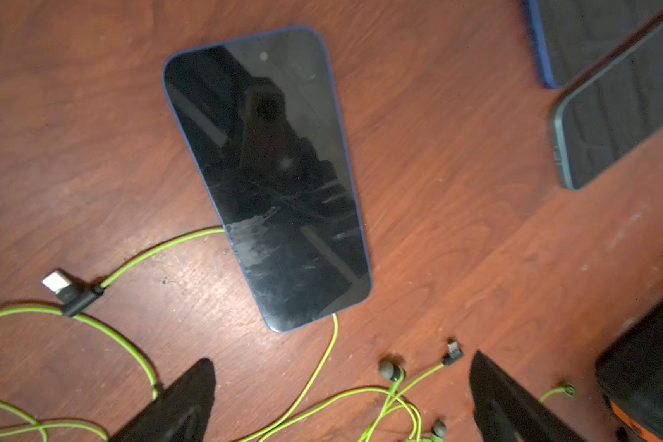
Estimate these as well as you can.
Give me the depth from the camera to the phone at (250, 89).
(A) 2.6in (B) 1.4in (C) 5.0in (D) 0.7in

C

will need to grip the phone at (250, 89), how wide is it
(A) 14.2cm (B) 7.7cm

B

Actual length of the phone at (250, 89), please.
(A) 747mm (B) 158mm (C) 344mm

B

